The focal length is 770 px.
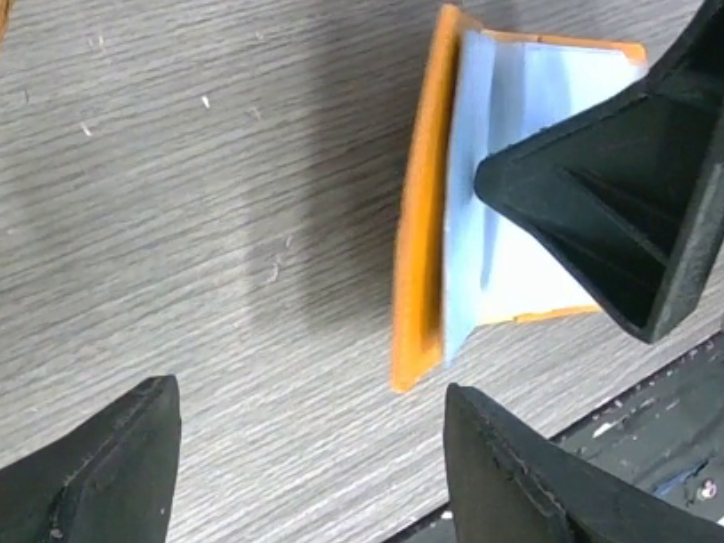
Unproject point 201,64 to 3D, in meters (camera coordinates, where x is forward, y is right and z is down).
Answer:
(0.215, -0.045, -0.058)

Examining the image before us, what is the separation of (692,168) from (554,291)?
0.115m

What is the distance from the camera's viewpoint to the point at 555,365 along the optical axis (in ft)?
1.056

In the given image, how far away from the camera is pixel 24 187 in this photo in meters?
0.195

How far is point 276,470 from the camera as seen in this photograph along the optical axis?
10.06 inches

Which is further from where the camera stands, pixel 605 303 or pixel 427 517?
pixel 427 517

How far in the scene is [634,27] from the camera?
1.008ft

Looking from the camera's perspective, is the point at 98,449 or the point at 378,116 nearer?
the point at 98,449

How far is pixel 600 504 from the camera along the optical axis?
8.5cm

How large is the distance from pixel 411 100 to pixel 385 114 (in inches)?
0.45

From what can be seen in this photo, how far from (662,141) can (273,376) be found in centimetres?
13.4

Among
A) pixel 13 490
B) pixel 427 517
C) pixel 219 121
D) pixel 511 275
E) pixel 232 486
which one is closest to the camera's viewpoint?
pixel 13 490

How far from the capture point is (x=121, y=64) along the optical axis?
20.3cm

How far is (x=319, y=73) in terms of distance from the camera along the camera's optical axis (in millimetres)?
236

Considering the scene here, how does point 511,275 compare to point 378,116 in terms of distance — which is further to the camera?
point 511,275

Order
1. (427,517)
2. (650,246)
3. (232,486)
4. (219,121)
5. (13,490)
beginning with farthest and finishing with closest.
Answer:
1. (427,517)
2. (232,486)
3. (219,121)
4. (650,246)
5. (13,490)

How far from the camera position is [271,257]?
0.239 metres

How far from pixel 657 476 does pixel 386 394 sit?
0.573ft

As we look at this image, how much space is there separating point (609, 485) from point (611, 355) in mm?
259

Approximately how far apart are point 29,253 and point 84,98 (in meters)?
0.043

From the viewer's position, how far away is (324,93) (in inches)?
9.38

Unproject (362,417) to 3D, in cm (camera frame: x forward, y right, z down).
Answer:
(27.1, 0.0, 5.2)

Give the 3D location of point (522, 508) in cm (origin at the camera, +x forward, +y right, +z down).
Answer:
(9.2, 1.9, 2.8)
